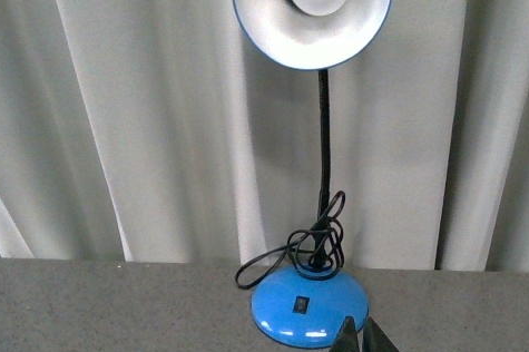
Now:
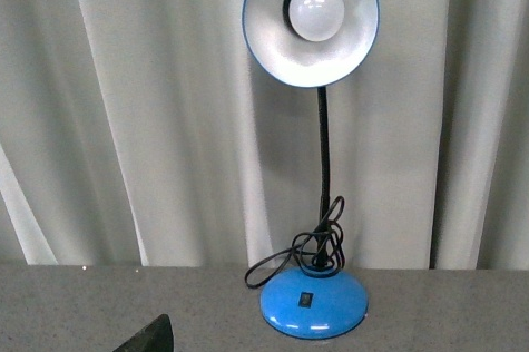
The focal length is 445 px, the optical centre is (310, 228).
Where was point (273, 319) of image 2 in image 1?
[265, 324]
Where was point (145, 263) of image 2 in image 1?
[128, 258]
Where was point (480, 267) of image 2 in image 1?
[489, 269]
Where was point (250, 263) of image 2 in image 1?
[241, 260]
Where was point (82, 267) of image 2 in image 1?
[60, 262]
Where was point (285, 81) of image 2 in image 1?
[281, 62]
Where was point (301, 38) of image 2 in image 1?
[300, 11]
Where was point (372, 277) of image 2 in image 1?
[373, 278]
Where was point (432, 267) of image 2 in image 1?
[438, 268]
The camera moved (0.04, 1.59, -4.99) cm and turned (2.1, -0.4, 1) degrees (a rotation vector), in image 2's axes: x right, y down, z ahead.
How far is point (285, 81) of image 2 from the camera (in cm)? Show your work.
Match in image 1: (281, 62)
Lens distortion: small
Corrected for the turn = (281, 62) rotated by (-2.1, 0.4, -1) degrees = (282, 81)
Disparity in x = 282 - 285 = -3 px, too small to triangulate
Depth by eye ≈ 40.2 cm
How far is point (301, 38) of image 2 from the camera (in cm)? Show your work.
Match in image 1: (300, 11)
Lens distortion: small
Corrected for the turn = (300, 11) rotated by (-2.1, 0.4, -1) degrees = (300, 31)
Disparity in y = 31 - 38 = -7 px, too small to triangulate
Depth by eye ≈ 40.9 cm
